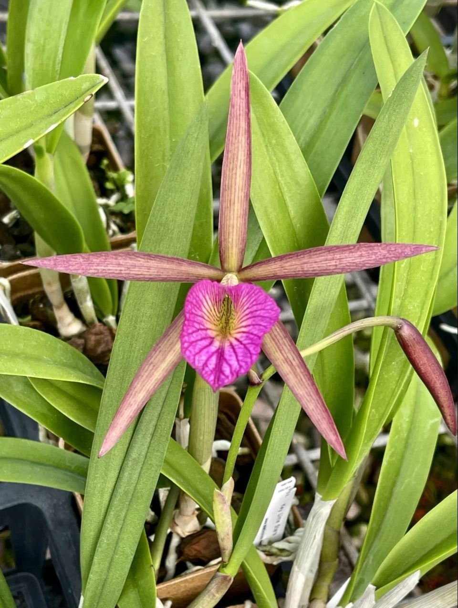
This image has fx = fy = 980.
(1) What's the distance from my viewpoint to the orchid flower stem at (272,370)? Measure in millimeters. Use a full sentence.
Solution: Along the camera's viewing axis, the orchid flower stem at (272,370) is 265 mm out.
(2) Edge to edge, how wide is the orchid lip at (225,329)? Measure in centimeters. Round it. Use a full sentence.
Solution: The orchid lip at (225,329) is roughly 3 cm across.
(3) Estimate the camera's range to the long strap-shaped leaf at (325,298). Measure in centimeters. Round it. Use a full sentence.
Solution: The depth of the long strap-shaped leaf at (325,298) is 28 cm.
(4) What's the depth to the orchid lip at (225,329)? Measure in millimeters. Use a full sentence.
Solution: The camera sees the orchid lip at (225,329) at a depth of 254 mm.
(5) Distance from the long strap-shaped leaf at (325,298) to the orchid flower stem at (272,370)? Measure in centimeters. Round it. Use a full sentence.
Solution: The orchid flower stem at (272,370) and the long strap-shaped leaf at (325,298) are 3 cm apart.
